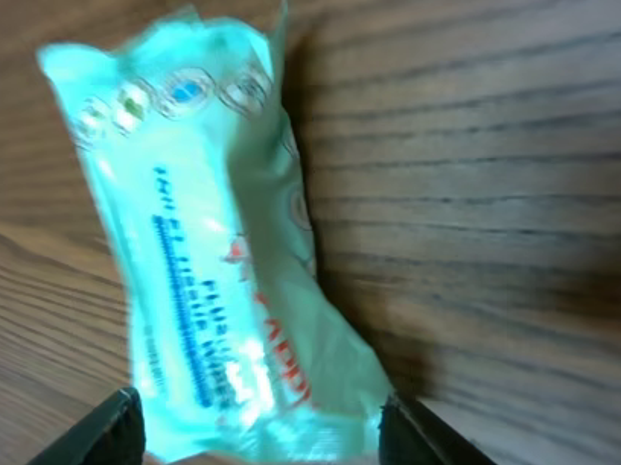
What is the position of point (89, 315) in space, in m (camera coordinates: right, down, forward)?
(-0.091, 0.034, 0.194)

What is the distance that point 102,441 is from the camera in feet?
0.229

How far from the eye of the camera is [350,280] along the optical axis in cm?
14.2

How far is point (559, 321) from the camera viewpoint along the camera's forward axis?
120 millimetres

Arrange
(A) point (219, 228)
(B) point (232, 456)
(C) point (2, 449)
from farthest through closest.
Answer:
(C) point (2, 449)
(B) point (232, 456)
(A) point (219, 228)

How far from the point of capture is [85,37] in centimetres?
17.5

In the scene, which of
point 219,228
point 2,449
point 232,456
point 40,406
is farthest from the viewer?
point 2,449

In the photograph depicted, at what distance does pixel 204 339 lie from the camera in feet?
0.393

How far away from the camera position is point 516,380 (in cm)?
12.6

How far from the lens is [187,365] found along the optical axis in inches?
4.81

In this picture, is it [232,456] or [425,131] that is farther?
[232,456]

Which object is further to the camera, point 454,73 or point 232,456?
point 232,456

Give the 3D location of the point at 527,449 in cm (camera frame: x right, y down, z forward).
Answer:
(5.3, 5.4, 12.7)

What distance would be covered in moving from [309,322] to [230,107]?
56 millimetres

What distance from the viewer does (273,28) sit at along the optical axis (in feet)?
0.464

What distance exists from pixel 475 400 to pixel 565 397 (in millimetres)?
20

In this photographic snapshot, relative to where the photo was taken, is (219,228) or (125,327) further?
(125,327)

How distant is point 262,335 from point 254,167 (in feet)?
0.132

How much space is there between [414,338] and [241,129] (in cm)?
7.2

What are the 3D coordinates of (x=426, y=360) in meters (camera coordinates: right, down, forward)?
(0.031, 0.034, 0.135)

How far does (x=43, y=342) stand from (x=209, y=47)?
0.541ft

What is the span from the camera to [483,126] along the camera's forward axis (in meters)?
0.122

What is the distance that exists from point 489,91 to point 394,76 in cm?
2.3
